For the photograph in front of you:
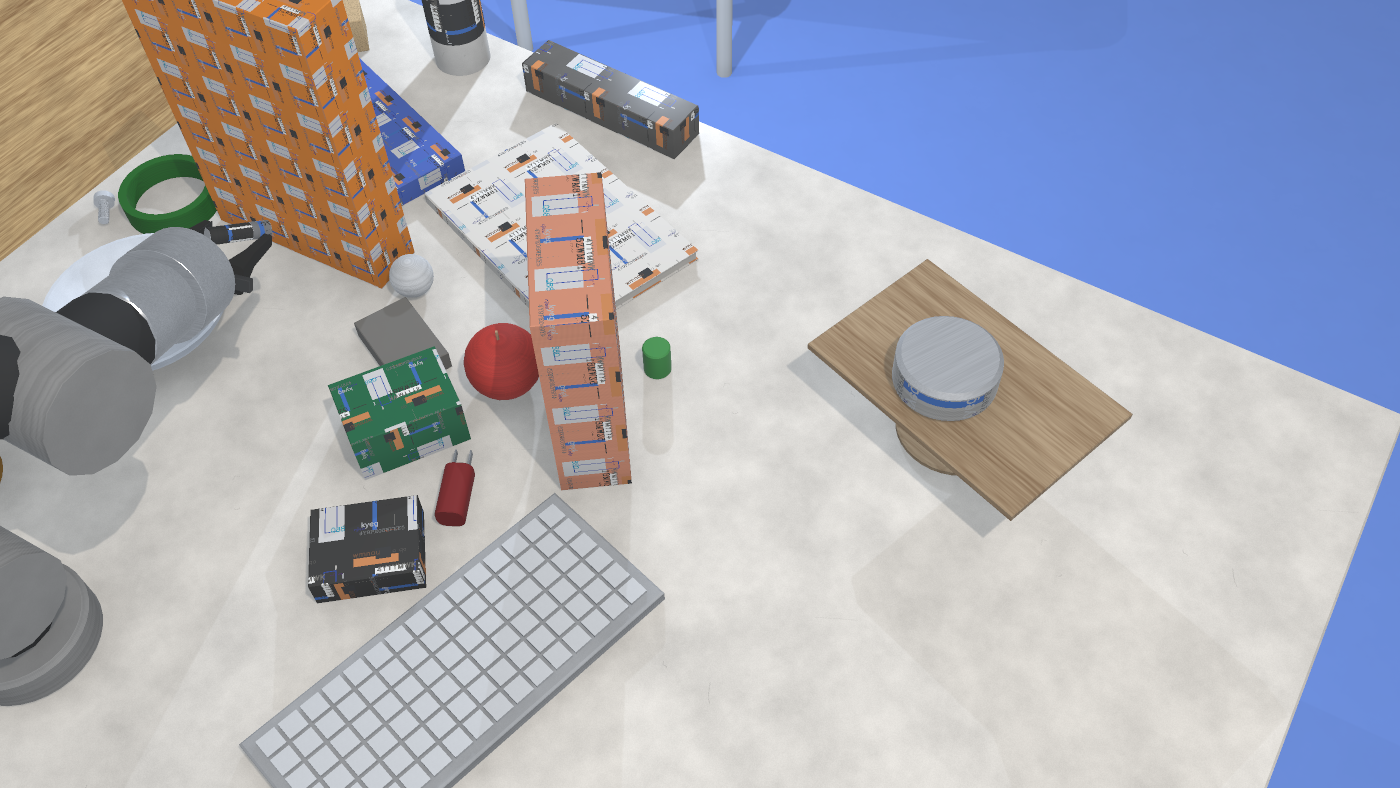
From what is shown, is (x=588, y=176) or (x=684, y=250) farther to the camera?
(x=684, y=250)

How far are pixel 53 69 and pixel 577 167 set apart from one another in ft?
2.21

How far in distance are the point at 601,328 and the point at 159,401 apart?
0.47m

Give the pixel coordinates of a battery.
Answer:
[238,232]

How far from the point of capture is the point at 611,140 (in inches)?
51.35

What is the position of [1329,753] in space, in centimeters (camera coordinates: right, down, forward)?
(77.5, 44.2, 155.9)

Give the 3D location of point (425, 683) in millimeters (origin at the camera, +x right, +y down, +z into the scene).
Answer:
(-203, 214, 935)

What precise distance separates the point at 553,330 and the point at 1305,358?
145.5 cm

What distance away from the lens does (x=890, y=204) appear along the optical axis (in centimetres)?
124.4

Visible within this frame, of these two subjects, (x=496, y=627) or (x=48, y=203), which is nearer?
(x=496, y=627)

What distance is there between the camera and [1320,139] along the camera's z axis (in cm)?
220.7

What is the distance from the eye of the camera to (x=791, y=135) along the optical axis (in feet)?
7.33

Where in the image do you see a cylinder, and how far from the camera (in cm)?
(656, 357), 109.5 cm

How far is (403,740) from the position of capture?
913mm

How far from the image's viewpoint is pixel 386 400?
1.04 m

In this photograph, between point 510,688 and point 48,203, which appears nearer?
point 510,688

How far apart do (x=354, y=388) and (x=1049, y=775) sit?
0.62 meters

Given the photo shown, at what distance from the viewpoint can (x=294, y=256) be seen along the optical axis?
3.985 ft

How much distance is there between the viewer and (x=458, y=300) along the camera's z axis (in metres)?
1.18
